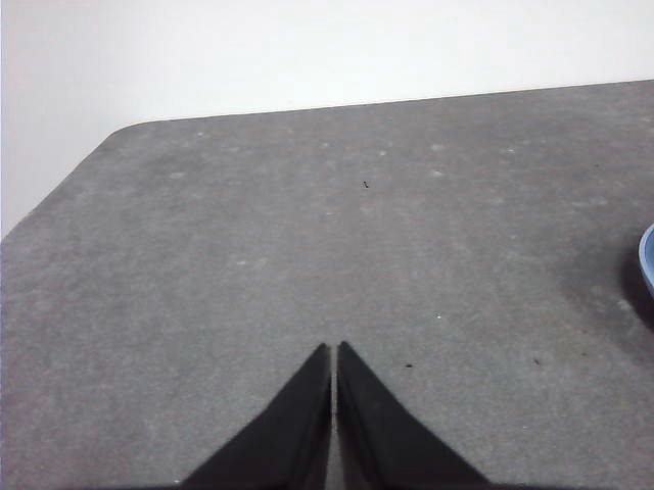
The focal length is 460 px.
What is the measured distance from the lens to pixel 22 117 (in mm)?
672

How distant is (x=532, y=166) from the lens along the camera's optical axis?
482 millimetres

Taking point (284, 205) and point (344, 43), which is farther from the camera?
point (344, 43)

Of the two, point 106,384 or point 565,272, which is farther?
point 565,272

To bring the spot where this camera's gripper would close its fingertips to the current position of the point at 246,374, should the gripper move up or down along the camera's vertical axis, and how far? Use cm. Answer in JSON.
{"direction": "down", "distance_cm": 4.6}

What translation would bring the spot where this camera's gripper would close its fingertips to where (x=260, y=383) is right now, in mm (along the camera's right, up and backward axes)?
(-44, -50, -144)

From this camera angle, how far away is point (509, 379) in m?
0.26

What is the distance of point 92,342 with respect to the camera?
304 mm

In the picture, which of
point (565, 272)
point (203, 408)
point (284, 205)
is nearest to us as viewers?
point (203, 408)

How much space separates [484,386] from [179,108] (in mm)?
593

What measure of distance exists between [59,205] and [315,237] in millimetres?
279

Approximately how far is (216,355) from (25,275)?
0.20m

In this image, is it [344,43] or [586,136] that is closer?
[586,136]

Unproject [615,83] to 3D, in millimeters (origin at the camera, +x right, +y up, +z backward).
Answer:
(424, 246, -703)

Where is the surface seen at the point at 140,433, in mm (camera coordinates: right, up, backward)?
(-102, -99, -245)

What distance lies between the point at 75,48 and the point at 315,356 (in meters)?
0.69

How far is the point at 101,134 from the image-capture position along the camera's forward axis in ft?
2.27

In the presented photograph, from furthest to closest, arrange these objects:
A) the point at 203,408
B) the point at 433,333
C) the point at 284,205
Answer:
the point at 284,205
the point at 433,333
the point at 203,408

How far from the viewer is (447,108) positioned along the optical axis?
0.66 meters

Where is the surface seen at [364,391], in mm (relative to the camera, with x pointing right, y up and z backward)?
(6, -30, -94)

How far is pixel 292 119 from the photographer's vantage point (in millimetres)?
662

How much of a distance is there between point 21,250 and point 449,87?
57.4 cm

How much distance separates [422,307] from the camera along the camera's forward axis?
12.31 inches

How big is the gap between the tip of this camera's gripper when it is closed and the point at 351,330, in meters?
0.18

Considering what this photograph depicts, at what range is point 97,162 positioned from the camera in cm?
57.7

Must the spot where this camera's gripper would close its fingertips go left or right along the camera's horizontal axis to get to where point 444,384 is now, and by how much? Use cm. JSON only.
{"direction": "right", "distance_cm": 6.0}
